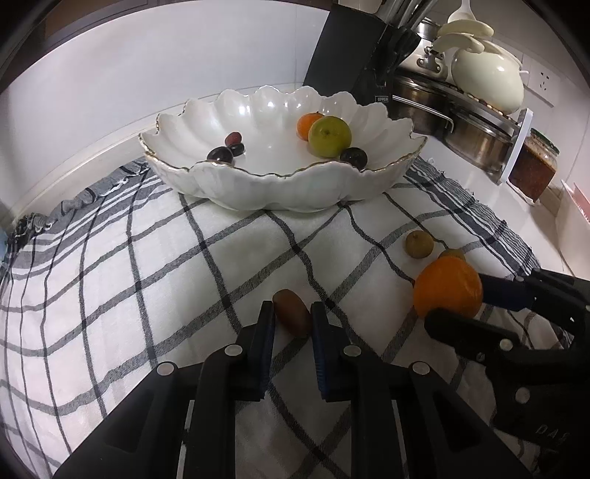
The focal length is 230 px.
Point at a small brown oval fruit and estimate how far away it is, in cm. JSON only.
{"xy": [292, 313], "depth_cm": 12.0}
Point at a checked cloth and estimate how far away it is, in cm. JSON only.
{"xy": [184, 276], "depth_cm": 14.7}
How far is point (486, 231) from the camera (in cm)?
19.0
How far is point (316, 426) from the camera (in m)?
0.090
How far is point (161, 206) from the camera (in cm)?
19.7
